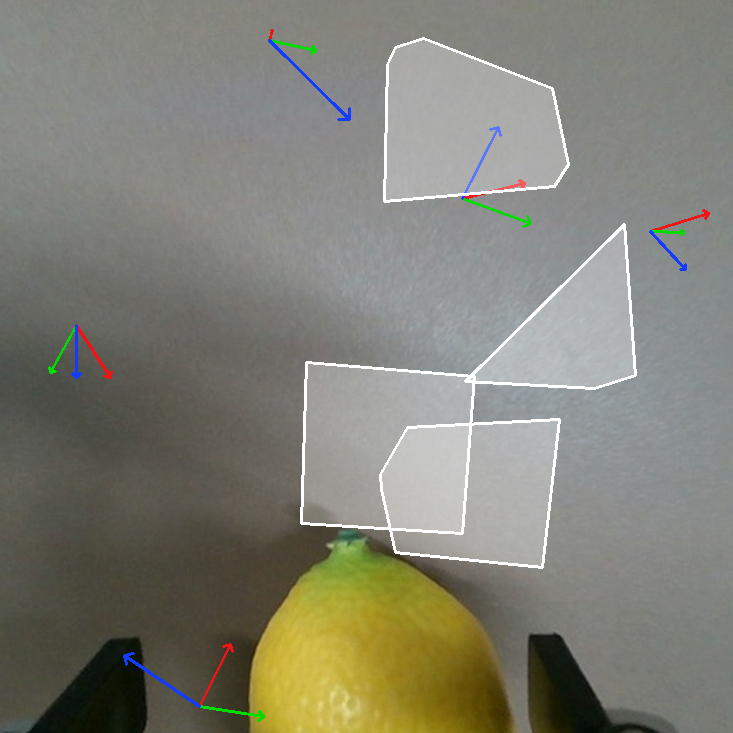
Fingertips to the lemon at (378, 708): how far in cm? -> 4.1
